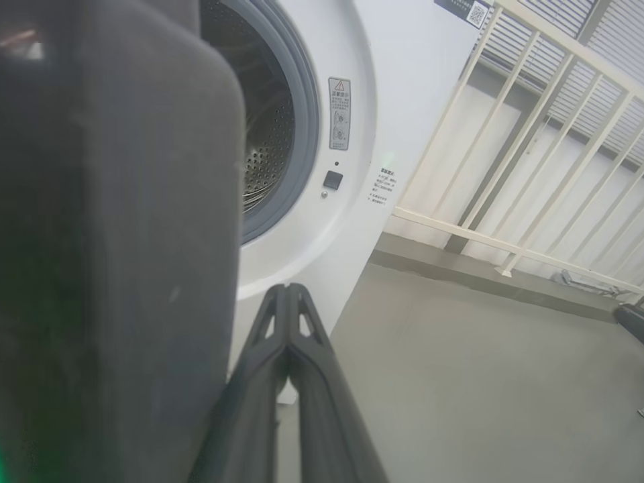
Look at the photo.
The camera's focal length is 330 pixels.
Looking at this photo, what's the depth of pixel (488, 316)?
145.2 centimetres, roughly.
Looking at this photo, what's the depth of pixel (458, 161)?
156.5 centimetres, roughly.
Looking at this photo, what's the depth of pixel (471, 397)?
91.4 centimetres, roughly.
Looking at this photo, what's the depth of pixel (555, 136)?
154.1 centimetres, roughly.
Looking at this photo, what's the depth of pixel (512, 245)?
172.9 centimetres, roughly.
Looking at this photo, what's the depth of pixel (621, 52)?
148.7 centimetres, roughly.
